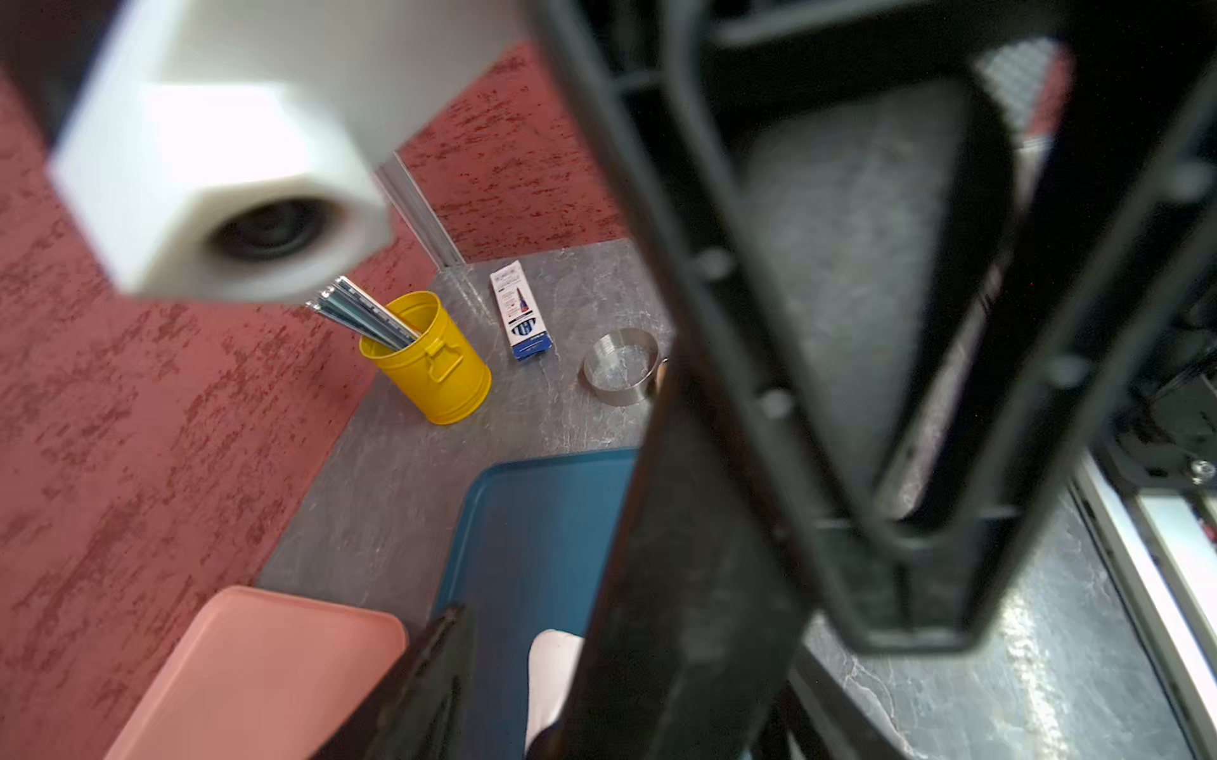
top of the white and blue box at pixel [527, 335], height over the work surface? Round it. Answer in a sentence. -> It reaches 0.02 metres.
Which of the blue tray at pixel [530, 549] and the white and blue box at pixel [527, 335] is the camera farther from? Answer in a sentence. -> The white and blue box is further.
